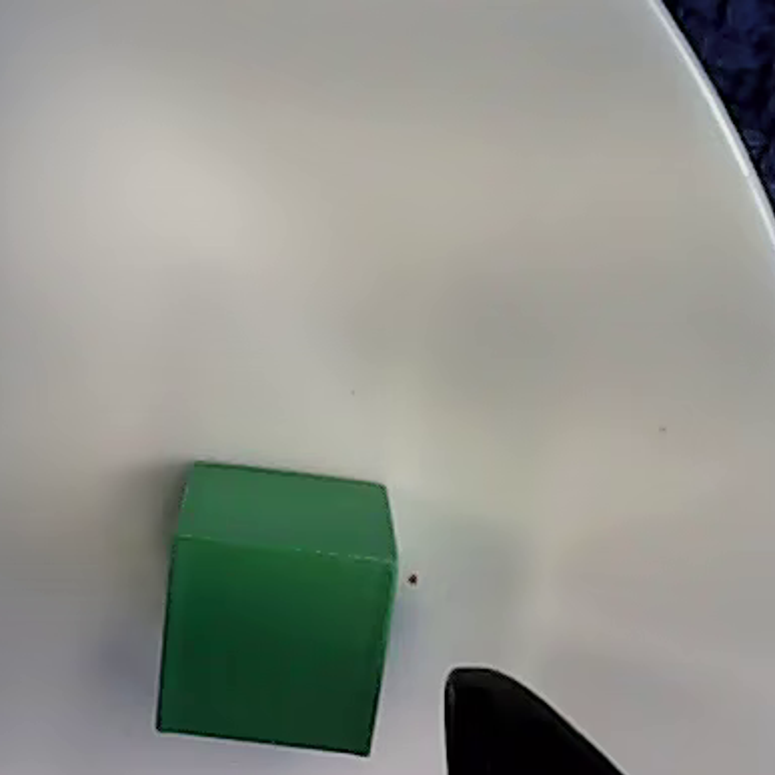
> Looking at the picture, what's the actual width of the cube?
Something like 2.0 centimetres.
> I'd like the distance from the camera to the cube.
About 9.6 centimetres from the camera.
